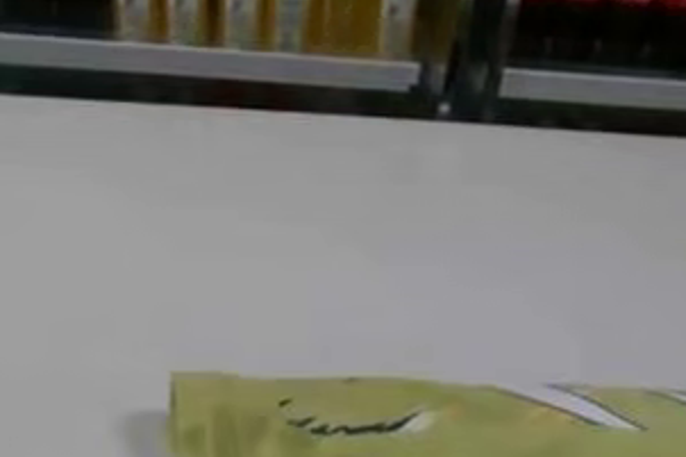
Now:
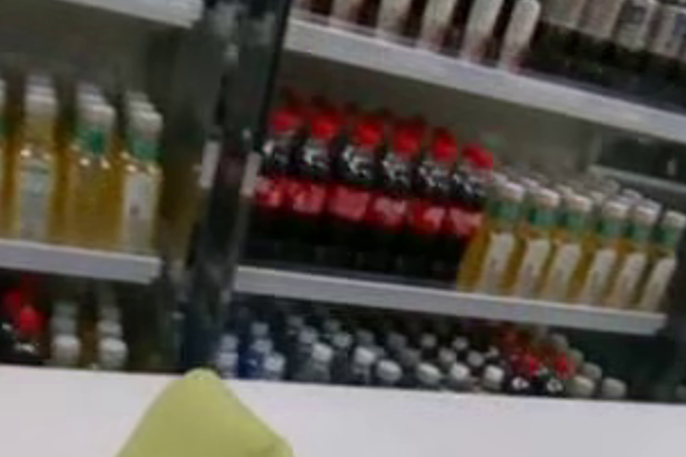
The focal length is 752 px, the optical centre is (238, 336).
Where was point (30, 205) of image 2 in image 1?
[288, 15]
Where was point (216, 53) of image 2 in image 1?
out of view
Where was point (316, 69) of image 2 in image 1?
out of view
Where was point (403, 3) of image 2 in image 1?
out of view
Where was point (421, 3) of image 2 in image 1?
out of view
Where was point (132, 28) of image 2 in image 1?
out of view
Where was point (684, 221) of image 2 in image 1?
out of view
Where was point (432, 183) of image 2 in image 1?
out of view
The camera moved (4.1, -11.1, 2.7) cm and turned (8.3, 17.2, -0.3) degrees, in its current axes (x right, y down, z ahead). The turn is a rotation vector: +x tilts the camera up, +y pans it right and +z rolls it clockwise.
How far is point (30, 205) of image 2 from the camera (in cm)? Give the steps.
Match in image 1: (288, 15)
Lens distortion: small
Without the rotation = (288, 15) rotated by (-8.3, -17.2, 0.3) degrees = (63, 131)
Disparity in y = 131 − 205 = -74 px
Pixels from centre = 131 − 336 = -205 px
Depth = (focal length × move down − pixels from centre × move ahead) ÷ disparity = (752 × (-11.1) − (-205) × 2.7) ÷ (-74) = (-8347.2 − (-553.5)) ÷ (-74) = -7793.7 ÷ (-74) = 105.3 cm
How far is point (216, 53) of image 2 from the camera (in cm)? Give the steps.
Match in image 1: out of view, so can't triangulate
Depth ≈ 95.1 cm
